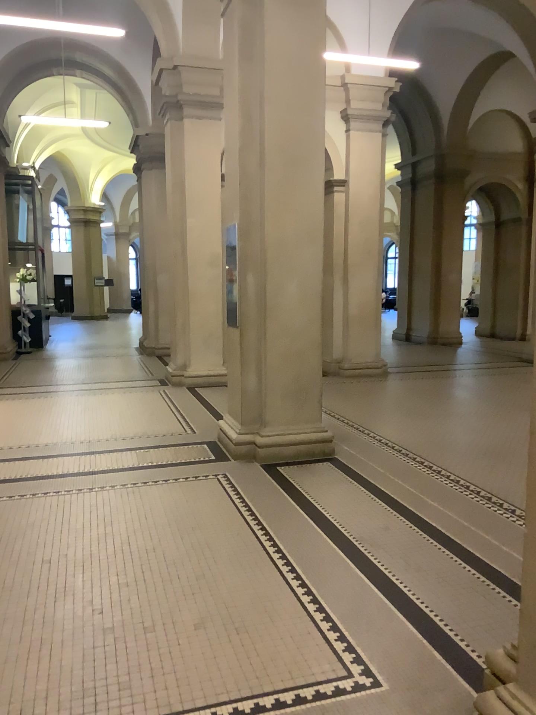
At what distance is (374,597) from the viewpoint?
2893 mm

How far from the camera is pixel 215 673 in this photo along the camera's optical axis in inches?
91.9

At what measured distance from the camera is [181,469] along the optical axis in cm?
486

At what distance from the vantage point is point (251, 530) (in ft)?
12.0

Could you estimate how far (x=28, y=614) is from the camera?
275 centimetres

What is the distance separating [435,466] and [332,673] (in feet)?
9.11

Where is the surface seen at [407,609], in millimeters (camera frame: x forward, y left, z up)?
(2801, -665, -1225)

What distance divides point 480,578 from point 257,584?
1.17 metres

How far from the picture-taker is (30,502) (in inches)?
163

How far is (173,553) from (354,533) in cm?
110

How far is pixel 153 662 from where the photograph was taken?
7.88ft

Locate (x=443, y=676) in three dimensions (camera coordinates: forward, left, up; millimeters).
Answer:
(2318, -692, -1276)

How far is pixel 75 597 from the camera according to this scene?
2887mm

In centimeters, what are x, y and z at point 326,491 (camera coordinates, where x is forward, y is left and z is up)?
(436, -44, -104)

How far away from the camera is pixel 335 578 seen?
3084 mm
